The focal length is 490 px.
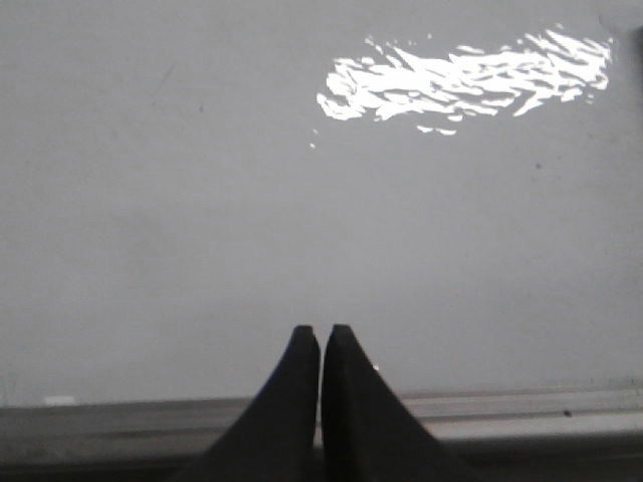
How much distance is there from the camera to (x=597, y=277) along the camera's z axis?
19.5cm

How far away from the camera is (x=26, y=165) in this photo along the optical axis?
0.197m

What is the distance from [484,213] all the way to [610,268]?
0.172 feet

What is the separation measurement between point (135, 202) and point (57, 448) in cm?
9.2

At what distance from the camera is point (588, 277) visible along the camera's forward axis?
0.195m

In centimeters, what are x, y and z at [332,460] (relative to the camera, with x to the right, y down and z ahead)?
(0.2, 4.4, 9.2)

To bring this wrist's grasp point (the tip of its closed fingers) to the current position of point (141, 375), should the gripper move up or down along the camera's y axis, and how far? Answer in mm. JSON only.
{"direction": "down", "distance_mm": 25}

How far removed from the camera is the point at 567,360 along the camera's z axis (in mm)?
190

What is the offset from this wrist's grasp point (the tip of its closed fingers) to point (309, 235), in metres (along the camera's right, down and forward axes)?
(-0.004, -0.027, 0.081)

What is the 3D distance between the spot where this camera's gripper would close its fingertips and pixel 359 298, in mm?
79

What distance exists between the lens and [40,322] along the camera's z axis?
0.189m

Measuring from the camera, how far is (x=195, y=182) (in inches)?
7.83

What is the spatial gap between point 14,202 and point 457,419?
0.620 ft

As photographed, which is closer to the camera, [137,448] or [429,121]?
[137,448]

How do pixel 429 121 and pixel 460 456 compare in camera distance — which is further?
pixel 429 121

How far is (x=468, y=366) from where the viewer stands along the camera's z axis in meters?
0.190

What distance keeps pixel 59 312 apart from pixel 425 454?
0.167m

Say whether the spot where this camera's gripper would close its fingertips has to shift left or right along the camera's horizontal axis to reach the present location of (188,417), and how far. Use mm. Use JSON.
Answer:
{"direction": "left", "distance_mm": 49}

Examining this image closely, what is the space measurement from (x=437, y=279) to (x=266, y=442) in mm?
137

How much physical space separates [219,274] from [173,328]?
2.7 cm

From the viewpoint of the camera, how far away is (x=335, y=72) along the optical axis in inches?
8.13

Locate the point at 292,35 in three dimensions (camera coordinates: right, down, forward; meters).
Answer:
(-0.012, -0.078, 0.208)

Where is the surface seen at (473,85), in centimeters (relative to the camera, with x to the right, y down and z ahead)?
(6.3, -5.6, 20.7)

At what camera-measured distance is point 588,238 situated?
0.198 metres
